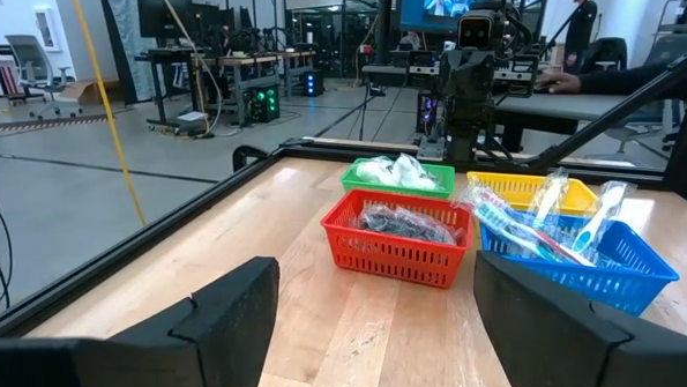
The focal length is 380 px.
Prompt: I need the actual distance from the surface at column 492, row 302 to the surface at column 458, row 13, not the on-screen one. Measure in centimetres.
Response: approx. 134.7 centimetres

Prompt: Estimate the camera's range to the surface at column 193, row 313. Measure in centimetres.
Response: approx. 6.8 centimetres

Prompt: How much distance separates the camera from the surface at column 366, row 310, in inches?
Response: approx. 13.8 inches

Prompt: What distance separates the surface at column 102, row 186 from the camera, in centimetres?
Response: approx. 287.1 centimetres

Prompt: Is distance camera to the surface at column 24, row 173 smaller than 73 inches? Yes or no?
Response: no

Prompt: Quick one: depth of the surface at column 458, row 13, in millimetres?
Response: approx. 1238 millimetres

